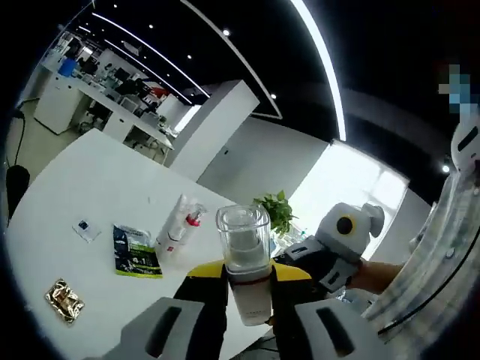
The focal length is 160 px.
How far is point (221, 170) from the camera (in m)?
3.718
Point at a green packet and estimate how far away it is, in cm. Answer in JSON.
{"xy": [136, 259], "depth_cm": 26.9}
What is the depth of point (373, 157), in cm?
215.7
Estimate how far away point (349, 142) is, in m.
2.507
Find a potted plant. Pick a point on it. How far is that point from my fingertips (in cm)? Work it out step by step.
Where the fingertips would meet: at (243, 250), depth: about 12.4 cm
Potted plant: at (275, 204), depth: about 122.2 cm
Forward = object depth - fingertip depth = 122.2 - 12.4 = 109.8 cm
Right of the fingertips: about 22.7 cm
Down from the fingertips: about 6.8 cm
Total distance = sqrt(forward^2 + right^2 + down^2) = sqrt(109.8^2 + 22.7^2 + 6.8^2) = 112.3 cm
